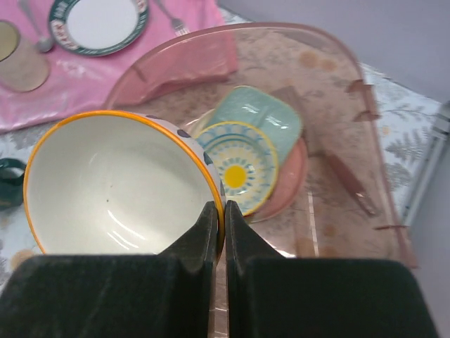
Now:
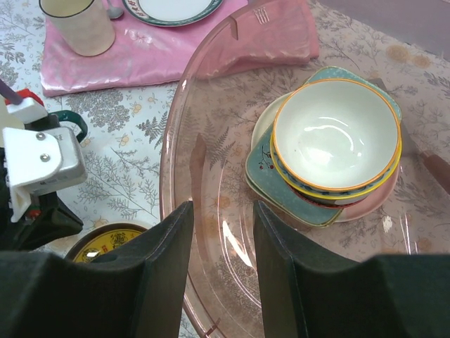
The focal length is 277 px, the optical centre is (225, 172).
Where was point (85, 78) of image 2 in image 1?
[24, 115]
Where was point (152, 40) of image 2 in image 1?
[84, 70]
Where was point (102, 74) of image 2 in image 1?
[40, 110]
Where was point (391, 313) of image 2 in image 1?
on the gripper
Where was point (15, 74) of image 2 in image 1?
out of view
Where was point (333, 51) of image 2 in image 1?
[251, 63]
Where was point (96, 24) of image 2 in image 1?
[26, 64]
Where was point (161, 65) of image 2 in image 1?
[94, 96]
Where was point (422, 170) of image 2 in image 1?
[328, 166]
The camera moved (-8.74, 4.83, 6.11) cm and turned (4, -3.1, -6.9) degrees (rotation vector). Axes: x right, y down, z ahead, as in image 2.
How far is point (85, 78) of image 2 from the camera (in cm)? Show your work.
In image 1: (24, 115)
Lens distortion: small
With the camera's turn undone = (24, 115) rotated by (-4, 3.1, 6.9) degrees = (55, 115)
Disparity in y = 115 - 78 = 37 px
Pixels from centre = 115 - 172 = -57 px
Depth = (focal length * move down - pixels from centre * move ahead) / disparity = (277 * 4.83 - (-57) * 6.11) / 37 = (1337.91 - (-348.27)) / 37 = 1686.18 / 37 = 45.6 cm
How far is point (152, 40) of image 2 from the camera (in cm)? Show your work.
In image 1: (84, 70)
Lens distortion: small
With the camera's turn undone = (84, 70) rotated by (-4, 3.1, 6.9) degrees = (117, 79)
Disparity in y = 79 - 40 = 39 px
Pixels from centre = 79 - 172 = -93 px
Depth = (focal length * move down - pixels from centre * move ahead) / disparity = (277 * 4.83 - (-93) * 6.11) / 39 = (1337.91 - (-568.23)) / 39 = 1906.14 / 39 = 48.9 cm
